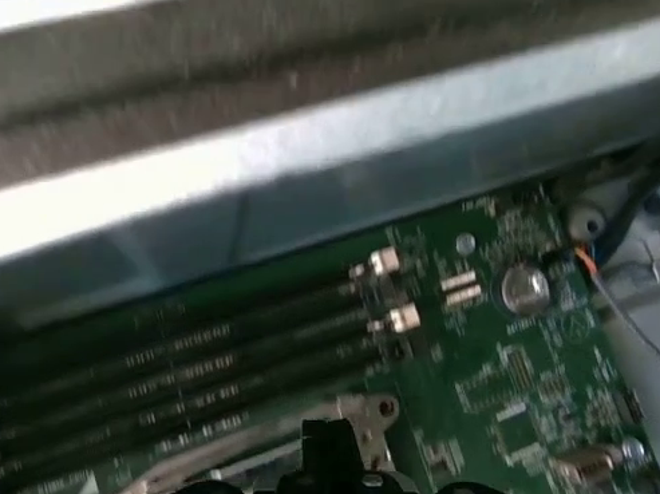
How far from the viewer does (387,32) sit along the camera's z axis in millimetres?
49

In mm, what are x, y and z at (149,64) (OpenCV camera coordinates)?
(-15, -15, 43)

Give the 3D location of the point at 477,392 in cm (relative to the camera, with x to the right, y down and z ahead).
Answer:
(5.5, 5.4, 20.3)

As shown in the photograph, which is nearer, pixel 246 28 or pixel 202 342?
pixel 246 28

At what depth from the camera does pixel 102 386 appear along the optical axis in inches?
6.80

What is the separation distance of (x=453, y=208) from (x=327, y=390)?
0.284ft

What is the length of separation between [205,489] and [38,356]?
97mm

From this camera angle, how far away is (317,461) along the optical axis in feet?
0.388

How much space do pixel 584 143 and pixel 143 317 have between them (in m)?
0.162

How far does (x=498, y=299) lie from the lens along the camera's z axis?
0.209m

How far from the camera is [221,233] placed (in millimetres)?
126

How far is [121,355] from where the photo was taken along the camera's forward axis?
176mm

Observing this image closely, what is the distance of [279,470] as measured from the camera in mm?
178

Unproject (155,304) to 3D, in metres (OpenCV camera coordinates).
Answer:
(-0.061, 0.020, 0.182)

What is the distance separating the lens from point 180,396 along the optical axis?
6.98 inches

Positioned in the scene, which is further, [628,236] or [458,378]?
[628,236]

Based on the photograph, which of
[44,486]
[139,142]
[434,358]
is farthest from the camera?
[434,358]

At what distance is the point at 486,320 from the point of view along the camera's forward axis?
0.209 meters

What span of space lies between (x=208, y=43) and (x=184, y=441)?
16.0 centimetres

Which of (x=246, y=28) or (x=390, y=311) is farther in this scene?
(x=390, y=311)

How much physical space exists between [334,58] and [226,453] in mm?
159

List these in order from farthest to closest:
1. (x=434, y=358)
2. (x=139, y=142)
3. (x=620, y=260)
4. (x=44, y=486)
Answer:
(x=620, y=260), (x=434, y=358), (x=44, y=486), (x=139, y=142)
